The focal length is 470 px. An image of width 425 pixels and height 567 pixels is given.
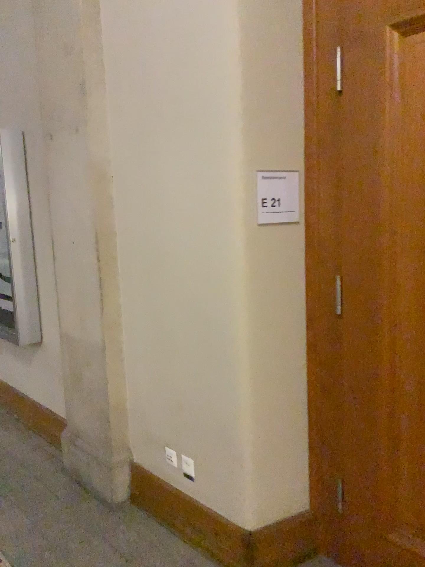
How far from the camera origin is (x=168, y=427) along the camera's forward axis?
7.79ft

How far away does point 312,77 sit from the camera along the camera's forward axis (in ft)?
6.19

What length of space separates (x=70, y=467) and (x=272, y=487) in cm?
147

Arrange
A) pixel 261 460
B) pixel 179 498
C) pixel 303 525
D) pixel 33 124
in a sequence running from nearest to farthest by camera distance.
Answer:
1. pixel 261 460
2. pixel 303 525
3. pixel 179 498
4. pixel 33 124

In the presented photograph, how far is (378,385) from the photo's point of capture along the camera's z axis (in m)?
1.83

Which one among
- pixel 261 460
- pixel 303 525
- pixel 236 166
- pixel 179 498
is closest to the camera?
pixel 236 166

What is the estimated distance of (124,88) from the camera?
232cm

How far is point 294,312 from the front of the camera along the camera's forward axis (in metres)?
2.04

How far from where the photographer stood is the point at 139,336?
8.14 ft

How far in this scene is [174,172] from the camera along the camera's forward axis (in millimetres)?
2107

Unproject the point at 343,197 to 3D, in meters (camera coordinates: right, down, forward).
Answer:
(0.52, -0.32, 1.86)

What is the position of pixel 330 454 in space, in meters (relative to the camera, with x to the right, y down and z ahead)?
(0.52, 0.78, 2.07)

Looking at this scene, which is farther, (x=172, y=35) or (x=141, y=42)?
(x=141, y=42)

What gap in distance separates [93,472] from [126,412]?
18.0 inches

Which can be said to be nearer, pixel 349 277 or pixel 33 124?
pixel 349 277

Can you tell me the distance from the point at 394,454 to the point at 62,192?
2.13m

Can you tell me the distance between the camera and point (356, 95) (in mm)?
1766

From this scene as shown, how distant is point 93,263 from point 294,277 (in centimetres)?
110

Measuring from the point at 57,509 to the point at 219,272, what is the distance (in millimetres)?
1684

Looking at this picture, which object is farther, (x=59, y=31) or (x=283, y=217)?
(x=59, y=31)

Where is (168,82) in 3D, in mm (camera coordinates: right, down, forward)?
(-191, -860, 2070)

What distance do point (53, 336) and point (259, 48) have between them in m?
2.33

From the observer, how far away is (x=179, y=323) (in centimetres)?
222
